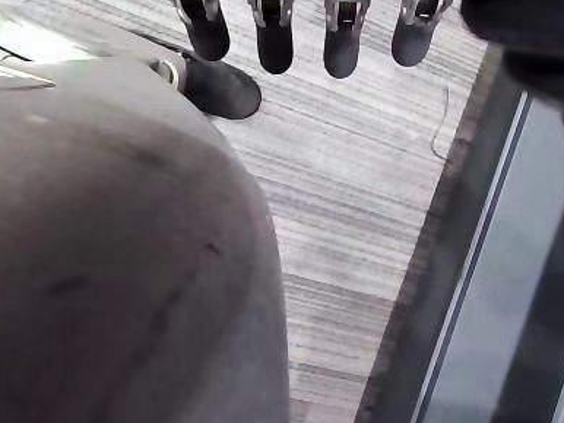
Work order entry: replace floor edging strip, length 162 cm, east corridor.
Query: Is the floor at x=328, y=175 less than 1 m out from the lens? Write 1 for yes and 0 for no.
Result: 1
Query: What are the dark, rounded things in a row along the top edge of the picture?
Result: Robot fingertips
Query: Give me the range from the camera to the surface at x=244, y=239.
Result: 0.13 m
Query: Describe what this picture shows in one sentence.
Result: A robotic hand with dark fingertips is seen up close above a light grey streaked surface, with a dark-edged bluish-grey panel along the right side.
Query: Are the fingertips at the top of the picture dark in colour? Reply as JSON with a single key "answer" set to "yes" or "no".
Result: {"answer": "yes"}
Query: Give the depth of the surface at x=143, y=384 relative to the camera.
Result: 0.08 m
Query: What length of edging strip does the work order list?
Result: The work order lists a length of 162 cm.
Query: Between the floor at x=328, y=175 and the surface at x=459, y=346, what's the distance?
Result: 0.27 m
